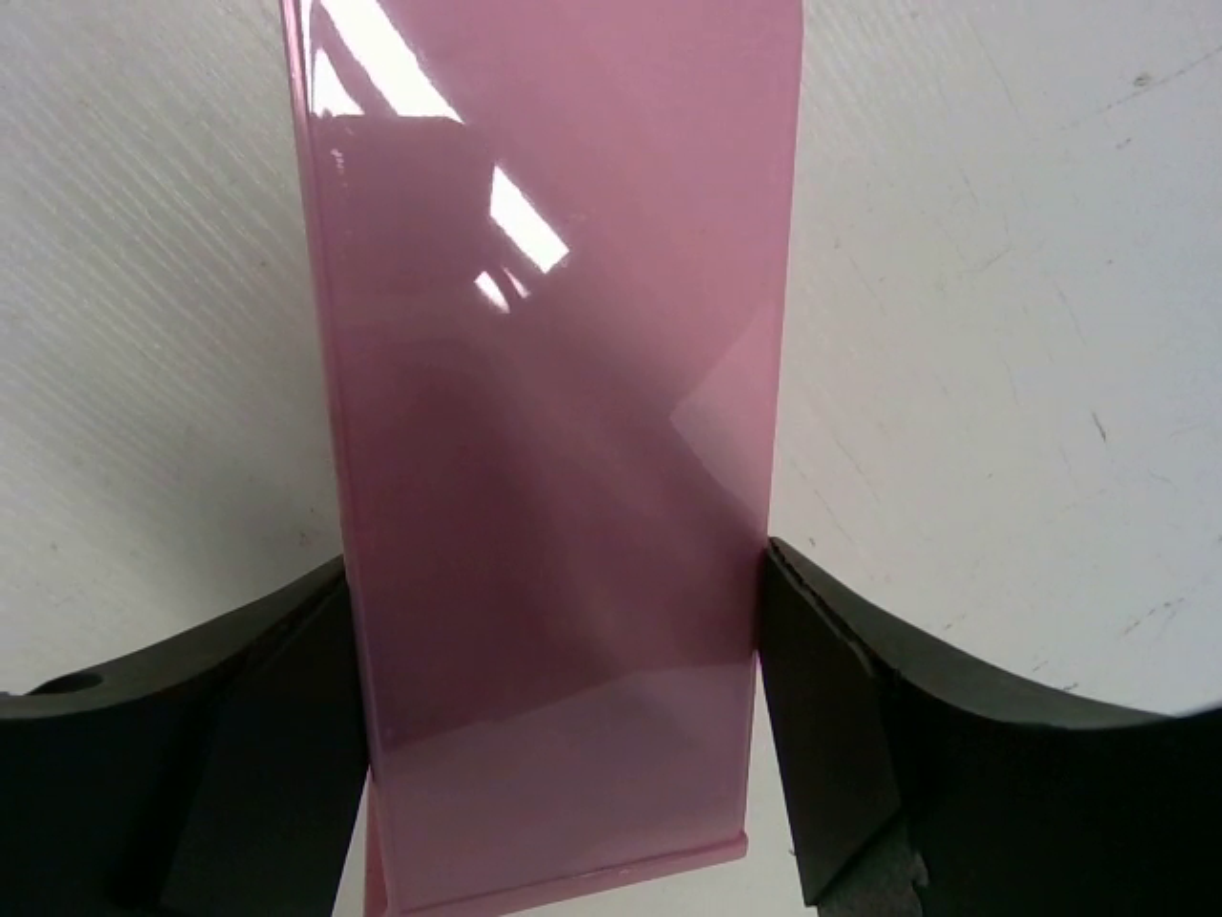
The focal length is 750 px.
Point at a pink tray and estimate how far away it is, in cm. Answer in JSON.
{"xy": [548, 182], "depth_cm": 10.1}
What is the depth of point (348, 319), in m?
0.100
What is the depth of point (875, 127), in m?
0.183
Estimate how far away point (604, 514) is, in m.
0.119
